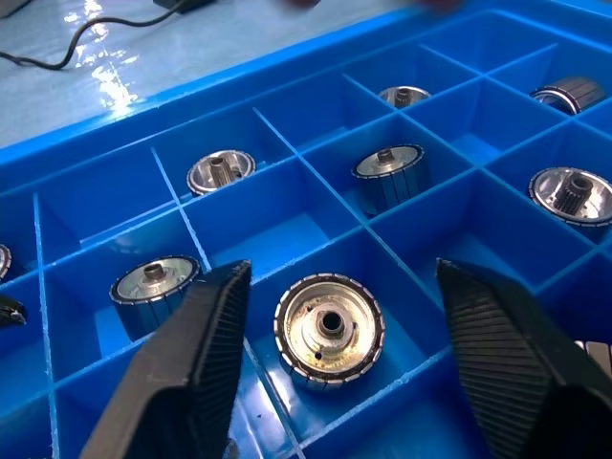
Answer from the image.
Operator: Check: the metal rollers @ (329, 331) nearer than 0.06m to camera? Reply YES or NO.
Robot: NO.
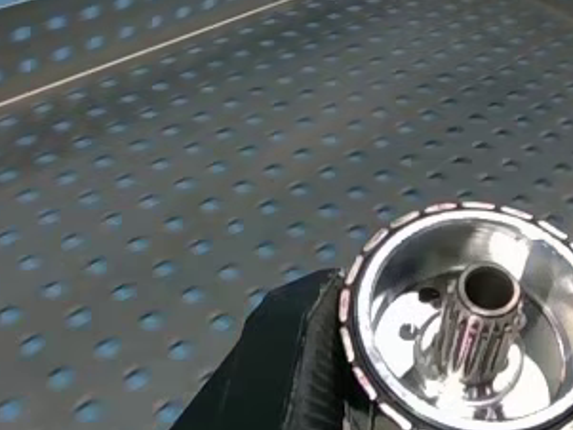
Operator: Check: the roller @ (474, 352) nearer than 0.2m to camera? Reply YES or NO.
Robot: YES.
